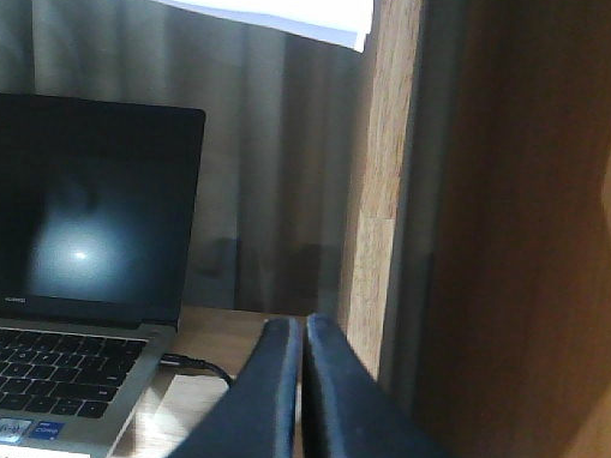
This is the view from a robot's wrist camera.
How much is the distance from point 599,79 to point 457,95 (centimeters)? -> 25.9
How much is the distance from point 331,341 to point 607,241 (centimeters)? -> 32.4
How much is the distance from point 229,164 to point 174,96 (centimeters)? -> 9.4
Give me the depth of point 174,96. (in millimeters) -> 637
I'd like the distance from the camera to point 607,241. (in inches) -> 14.7
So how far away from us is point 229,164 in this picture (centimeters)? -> 66.3
